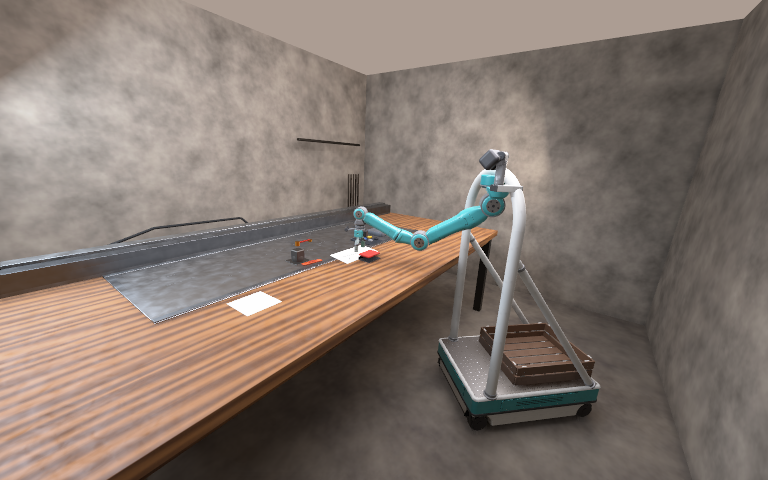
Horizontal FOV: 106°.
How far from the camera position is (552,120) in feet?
9.793

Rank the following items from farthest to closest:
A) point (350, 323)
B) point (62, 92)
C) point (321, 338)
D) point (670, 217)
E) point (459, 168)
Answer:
point (459, 168) > point (670, 217) > point (62, 92) > point (350, 323) > point (321, 338)

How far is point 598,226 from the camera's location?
2.937 metres

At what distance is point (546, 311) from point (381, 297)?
2.842ft

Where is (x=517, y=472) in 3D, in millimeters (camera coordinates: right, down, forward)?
(665, 1158, 1451)

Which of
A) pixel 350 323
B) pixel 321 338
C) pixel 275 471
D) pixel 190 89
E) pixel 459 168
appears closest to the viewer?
pixel 321 338

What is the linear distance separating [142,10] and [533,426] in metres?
3.841

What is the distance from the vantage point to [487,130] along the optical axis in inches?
132.36

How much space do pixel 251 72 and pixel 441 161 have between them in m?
2.312

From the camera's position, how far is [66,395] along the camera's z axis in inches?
29.61

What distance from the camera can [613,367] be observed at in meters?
2.251

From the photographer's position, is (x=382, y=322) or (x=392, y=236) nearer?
(x=392, y=236)

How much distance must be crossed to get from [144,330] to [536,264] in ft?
11.397

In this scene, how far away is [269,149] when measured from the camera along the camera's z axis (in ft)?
10.314

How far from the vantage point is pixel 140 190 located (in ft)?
7.577

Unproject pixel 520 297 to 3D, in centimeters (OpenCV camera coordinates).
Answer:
(157.5, 66.4, 336.4)

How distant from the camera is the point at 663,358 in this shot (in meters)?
2.197

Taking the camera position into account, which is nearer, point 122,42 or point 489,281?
point 122,42

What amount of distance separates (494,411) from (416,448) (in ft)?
1.556

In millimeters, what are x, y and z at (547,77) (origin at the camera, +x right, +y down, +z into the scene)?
(1649, -1639, 2939)

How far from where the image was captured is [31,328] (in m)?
1.016

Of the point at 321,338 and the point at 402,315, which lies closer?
the point at 321,338

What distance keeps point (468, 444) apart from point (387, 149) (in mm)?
3569
